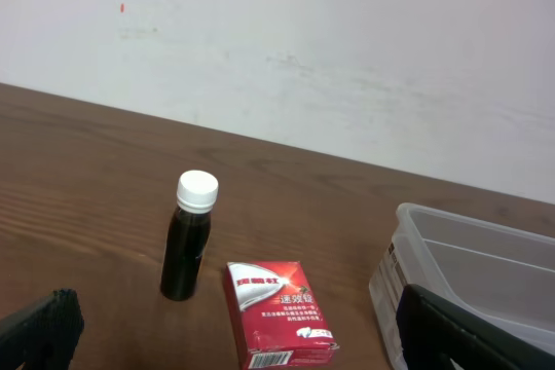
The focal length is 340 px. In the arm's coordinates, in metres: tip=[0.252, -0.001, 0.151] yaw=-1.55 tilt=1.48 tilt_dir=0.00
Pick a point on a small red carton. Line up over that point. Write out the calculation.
Small red carton: at (283, 335)
Going straight down, the gripper lands: below the image
Offset right in the image ≈ 0.071 m
Offset up in the image ≈ 0.087 m
Image right, in the arm's axes = (cos(yaw), sin(yaw)) = (cos(-1.55), sin(-1.55)) = (0.021, -1.000)
Image up, in the arm's axes = (-sin(yaw), cos(yaw)) = (1.000, 0.021)
Move = offset right × image right + offset up × image up = 0.071 × (0.021, -1.000) + 0.087 × (1.000, 0.021) = (0.088, -0.069) m
Goal = tip + move = (0.252, -0.001) + (0.088, -0.069) = (0.340, -0.070) m
Distance to move = √(0.088² + (-0.069)²) = 0.112 m
Lined up already (within 0.02 m)? 0.112 ≥ 0.02, so no
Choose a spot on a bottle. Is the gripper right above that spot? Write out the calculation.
Bottle: at (189, 231)
Going straight down, the gripper lands: below the image
Offset right in the image ≈ -0.011 m
Offset up in the image ≈ 0.131 m
Image right, in the arm's axes = (cos(yaw), sin(yaw)) = (cos(-1.55), sin(-1.55)) = (0.021, -1.000)
Image up, in the arm's axes = (-sin(yaw), cos(yaw)) = (1.000, 0.021)
Move = offset right × image right + offset up × image up = -0.011 × (0.021, -1.000) + 0.131 × (1.000, 0.021) = (0.131, 0.014) m
Goal = tip + move = (0.252, -0.001) + (0.131, 0.014) = (0.383, 0.013) m
Distance to move = √(0.131² + 0.014²) = 0.132 m
Lined up (within 0.02 m)? 0.132 ≥ 0.02, so no
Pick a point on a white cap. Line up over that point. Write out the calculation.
White cap: at (198, 183)
Going straight down, the gripper lands: below the image
Offset right in the image ≈ -0.012 m
Offset up in the image ≈ 0.140 m
Image right, in the arm's axes = (cos(yaw), sin(yaw)) = (cos(-1.55), sin(-1.55)) = (0.021, -1.000)
Image up, in the arm's axes = (-sin(yaw), cos(yaw)) = (1.000, 0.021)
Move = offset right × image right + offset up × image up = -0.012 × (0.021, -1.000) + 0.140 × (1.000, 0.021) = (0.140, 0.015) m
Goal = tip + move = (0.252, -0.001) + (0.140, 0.015) = (0.392, 0.014) m
Distance to move = √(0.140² + 0.015²) = 0.141 m
Lined up already (within 0.02 m)? 0.141 ≥ 0.02, so no
